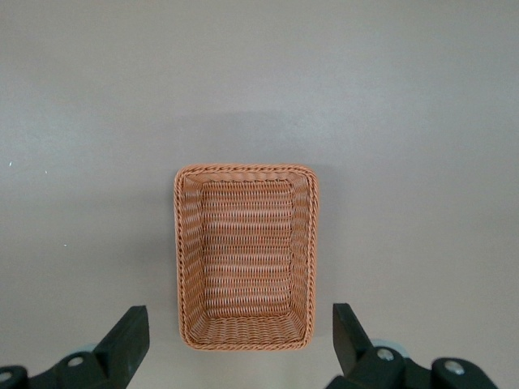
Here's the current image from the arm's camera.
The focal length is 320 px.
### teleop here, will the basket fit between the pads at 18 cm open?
No.

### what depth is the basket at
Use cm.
59.3 cm.

